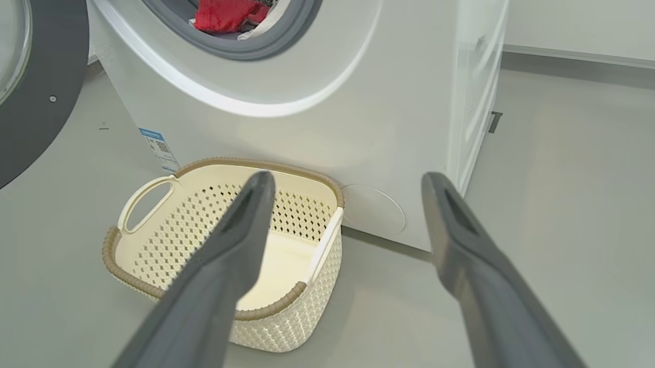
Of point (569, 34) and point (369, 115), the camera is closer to point (369, 115).
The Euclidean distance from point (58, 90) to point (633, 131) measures 40 inches.
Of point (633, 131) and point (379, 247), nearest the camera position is point (379, 247).
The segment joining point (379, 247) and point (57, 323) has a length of 20 inches.
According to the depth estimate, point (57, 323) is 23 inches from the camera.
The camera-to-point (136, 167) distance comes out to 35 inches.
